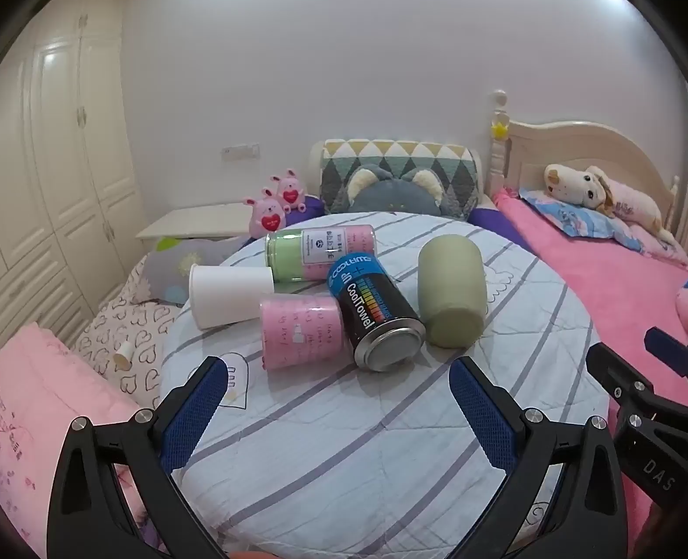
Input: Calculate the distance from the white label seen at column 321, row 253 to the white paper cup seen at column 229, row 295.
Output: 0.11 m
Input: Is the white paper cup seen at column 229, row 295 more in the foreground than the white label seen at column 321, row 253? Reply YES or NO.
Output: YES
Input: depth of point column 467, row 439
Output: 0.16 m
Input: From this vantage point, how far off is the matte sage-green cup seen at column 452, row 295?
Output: 0.22 m
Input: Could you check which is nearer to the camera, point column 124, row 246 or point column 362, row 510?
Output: Point column 362, row 510
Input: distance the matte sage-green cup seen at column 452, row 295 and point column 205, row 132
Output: 1.54 m
